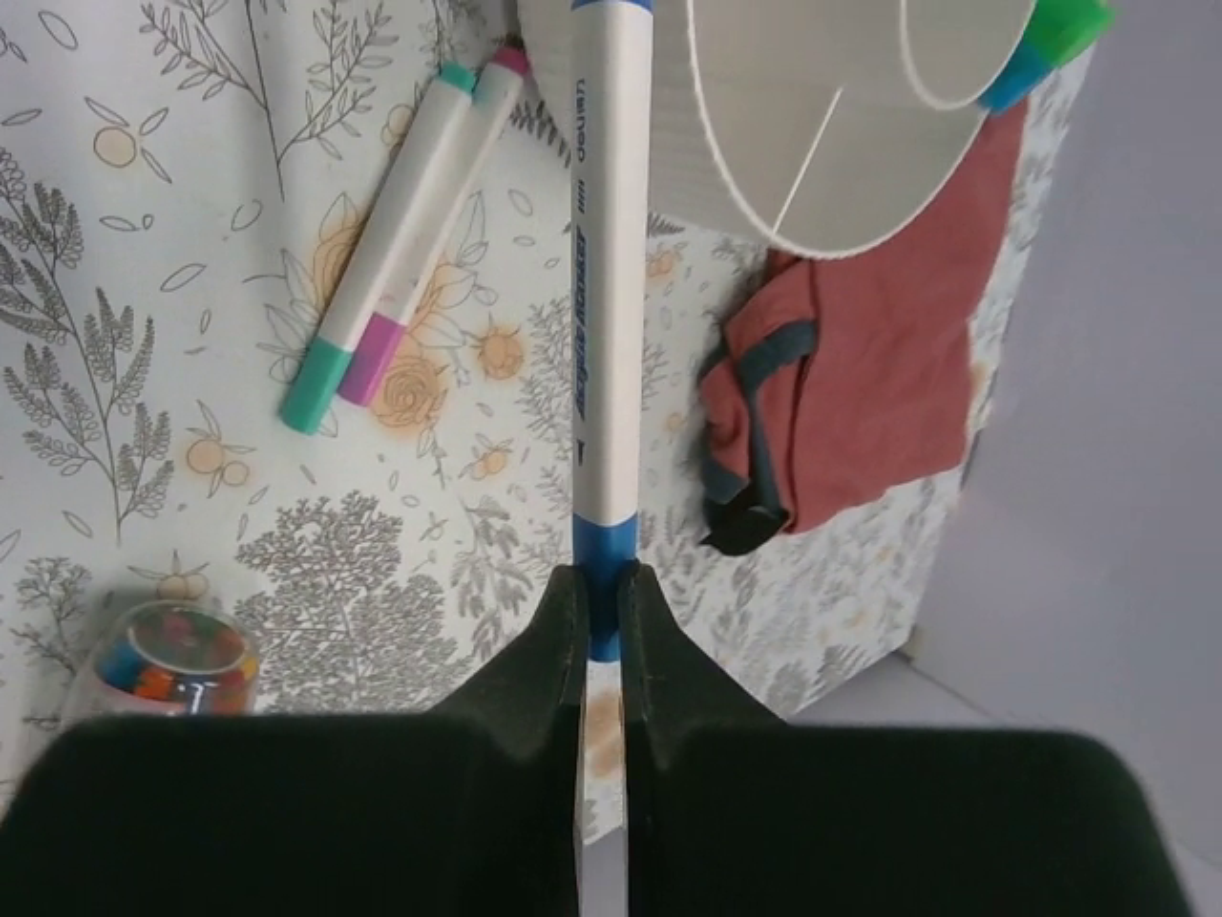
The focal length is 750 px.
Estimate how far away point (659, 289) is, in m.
0.318
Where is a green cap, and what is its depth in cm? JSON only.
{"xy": [1072, 33], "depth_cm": 21.2}
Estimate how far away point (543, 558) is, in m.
0.342
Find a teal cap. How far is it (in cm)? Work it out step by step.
Position in the image: (325, 363)
Edge pixels: (294, 429), (334, 346)
Size in pixels = sqrt((334 - 294)**2 + (429 - 346)**2) = 92 px
Physical size ~ 2.9 cm
Depth = focal length * physical size / size in pixels = 750 * 2.9 / 92 = 23.6 cm
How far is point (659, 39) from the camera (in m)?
0.171
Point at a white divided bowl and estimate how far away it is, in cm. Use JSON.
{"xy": [816, 119], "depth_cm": 20.3}
